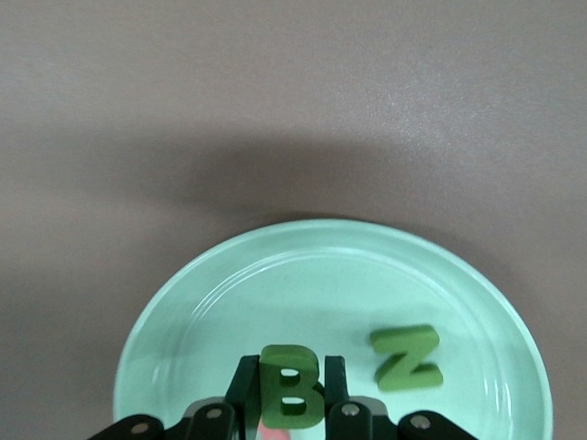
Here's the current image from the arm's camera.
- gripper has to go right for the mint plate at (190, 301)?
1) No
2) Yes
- 1) No
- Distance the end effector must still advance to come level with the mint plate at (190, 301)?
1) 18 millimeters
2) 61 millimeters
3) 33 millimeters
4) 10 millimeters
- 3) 33 millimeters
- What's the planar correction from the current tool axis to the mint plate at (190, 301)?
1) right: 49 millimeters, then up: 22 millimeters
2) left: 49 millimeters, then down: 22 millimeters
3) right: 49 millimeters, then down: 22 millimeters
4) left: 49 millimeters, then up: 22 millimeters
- 4) left: 49 millimeters, then up: 22 millimeters
